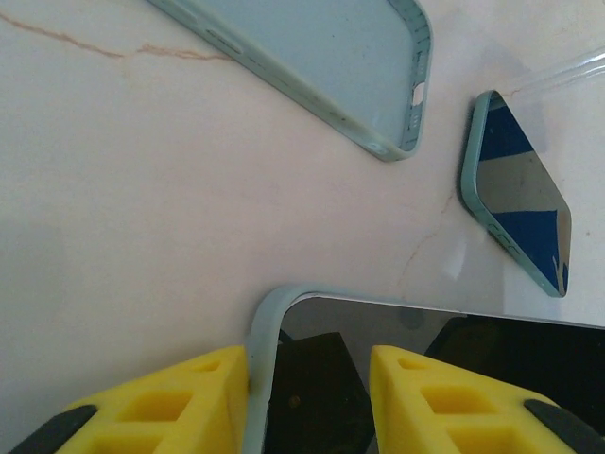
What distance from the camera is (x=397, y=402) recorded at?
69 millimetres

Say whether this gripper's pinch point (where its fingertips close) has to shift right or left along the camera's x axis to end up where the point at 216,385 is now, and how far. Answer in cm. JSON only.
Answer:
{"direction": "left", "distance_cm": 1.8}

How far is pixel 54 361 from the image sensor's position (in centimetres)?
7.4

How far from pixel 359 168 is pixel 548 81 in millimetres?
257

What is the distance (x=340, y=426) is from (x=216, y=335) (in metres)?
0.046

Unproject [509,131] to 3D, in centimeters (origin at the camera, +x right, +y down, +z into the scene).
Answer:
(11.9, -5.4, 21.1)

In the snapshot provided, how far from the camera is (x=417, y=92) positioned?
16.3 centimetres

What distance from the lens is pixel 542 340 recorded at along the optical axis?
7.11 inches

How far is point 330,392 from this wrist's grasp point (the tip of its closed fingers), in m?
0.019

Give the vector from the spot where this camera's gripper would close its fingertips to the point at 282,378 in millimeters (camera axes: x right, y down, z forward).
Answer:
(-7, 5, 4)

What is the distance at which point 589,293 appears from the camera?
316mm

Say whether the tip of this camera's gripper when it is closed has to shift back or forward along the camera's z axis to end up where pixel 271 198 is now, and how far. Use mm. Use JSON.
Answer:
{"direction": "forward", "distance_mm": 19}

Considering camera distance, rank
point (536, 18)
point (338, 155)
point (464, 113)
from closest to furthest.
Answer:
point (338, 155) < point (464, 113) < point (536, 18)

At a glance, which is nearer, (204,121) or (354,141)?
(204,121)

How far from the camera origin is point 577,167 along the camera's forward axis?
0.327 meters

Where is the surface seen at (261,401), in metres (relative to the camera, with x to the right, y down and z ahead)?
(-0.010, 0.044, 0.093)

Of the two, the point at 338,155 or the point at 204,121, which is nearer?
the point at 204,121

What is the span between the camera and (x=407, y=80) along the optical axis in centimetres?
16.4

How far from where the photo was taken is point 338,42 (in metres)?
0.136

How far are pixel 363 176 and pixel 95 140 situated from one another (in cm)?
9.0

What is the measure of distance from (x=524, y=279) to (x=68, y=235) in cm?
24.2

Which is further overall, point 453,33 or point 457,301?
point 453,33

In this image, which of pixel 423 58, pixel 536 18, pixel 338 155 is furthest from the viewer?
pixel 536 18

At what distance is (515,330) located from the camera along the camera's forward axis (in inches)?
6.86

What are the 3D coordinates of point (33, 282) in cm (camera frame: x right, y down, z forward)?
(-5.3, 1.1, 7.3)

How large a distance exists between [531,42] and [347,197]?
0.825 ft

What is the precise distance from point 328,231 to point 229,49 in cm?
6.3
